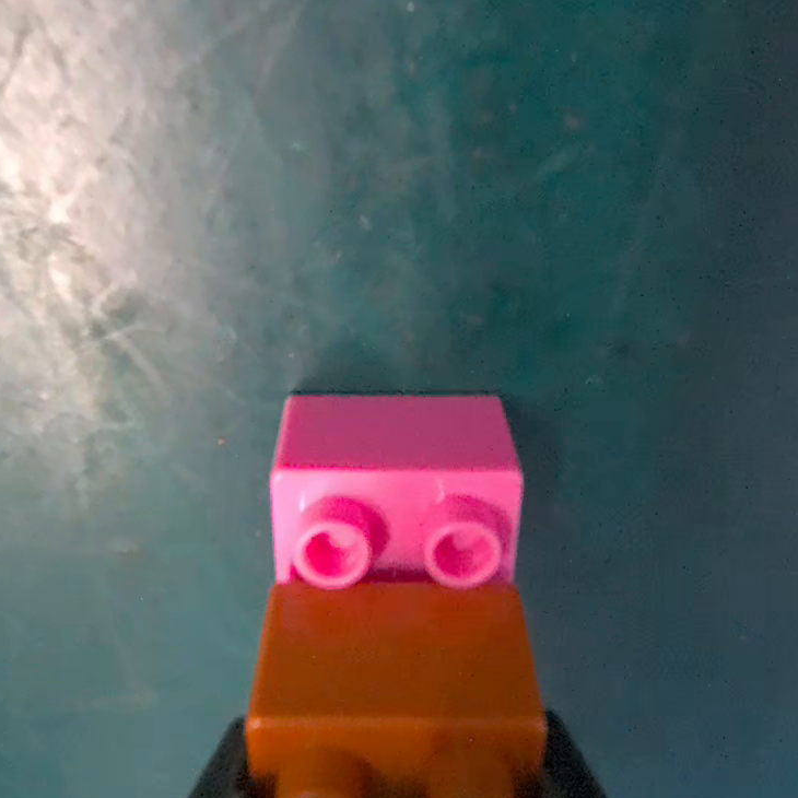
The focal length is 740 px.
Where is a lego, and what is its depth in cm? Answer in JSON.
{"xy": [397, 481], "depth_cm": 8.9}
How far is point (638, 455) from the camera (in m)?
0.112
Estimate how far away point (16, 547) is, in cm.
11.6
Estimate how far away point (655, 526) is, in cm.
11.7
